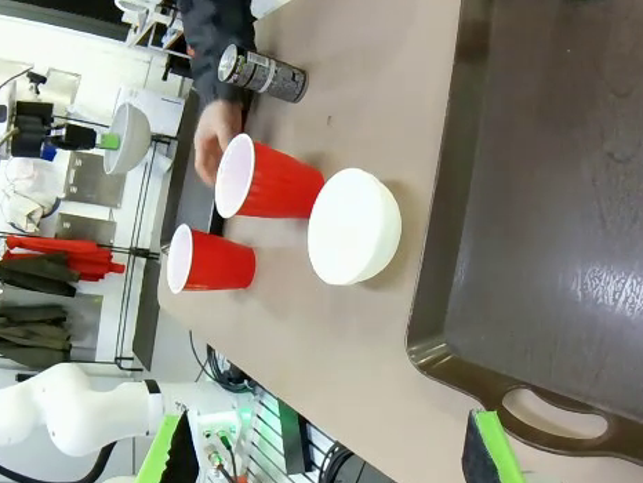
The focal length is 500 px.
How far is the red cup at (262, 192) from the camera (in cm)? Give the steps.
Actual span ~ 7.8 cm
Edge pixels: (251, 215), (282, 153)
Apparent span = sqrt((282 - 251)**2 + (215 - 153)**2) = 69 px
Distance = focal length * actual span / apparent span = 500 * 7.8 / 69 = 56.5 cm
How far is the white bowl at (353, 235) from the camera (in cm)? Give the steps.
Actual span ~ 10.7 cm
Edge pixels: (354, 169), (354, 282)
Apparent span = 282 - 169 = 113 px
Distance = focal length * actual span / apparent span = 500 * 10.7 / 113 = 47.3 cm
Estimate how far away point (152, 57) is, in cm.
344.7
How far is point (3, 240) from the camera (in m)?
3.356
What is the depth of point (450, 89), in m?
0.396
